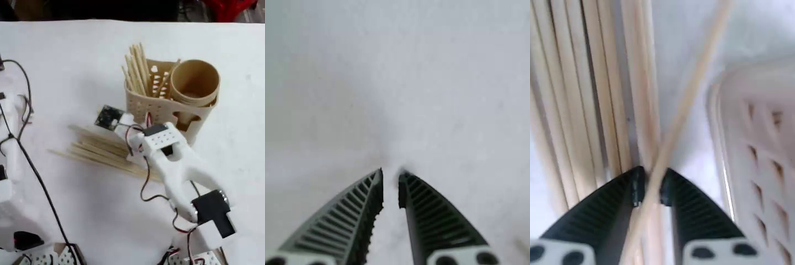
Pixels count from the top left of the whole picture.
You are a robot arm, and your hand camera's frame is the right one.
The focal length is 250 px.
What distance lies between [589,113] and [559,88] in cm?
1.8

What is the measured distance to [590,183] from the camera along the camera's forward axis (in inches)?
5.60

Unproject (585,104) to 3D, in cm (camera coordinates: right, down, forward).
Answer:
(-3.9, -1.4, 12.5)

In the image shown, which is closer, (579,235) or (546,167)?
(579,235)

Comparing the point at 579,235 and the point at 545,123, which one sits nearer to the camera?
the point at 579,235

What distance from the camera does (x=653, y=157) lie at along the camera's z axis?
0.137m

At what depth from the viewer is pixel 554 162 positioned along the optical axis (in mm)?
134

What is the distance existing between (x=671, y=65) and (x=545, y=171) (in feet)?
0.291

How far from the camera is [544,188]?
0.139 metres

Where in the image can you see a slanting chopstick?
(687,107)

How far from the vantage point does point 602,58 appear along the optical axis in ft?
0.389

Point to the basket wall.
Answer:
(766, 166)

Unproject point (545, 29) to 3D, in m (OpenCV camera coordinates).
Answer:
(-0.052, -0.046, 0.110)

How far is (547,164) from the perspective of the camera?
0.439 ft

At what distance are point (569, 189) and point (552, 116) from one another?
4.4 centimetres

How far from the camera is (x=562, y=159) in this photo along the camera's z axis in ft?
0.439

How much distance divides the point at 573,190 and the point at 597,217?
0.055m

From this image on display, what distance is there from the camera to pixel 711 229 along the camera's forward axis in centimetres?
8.7
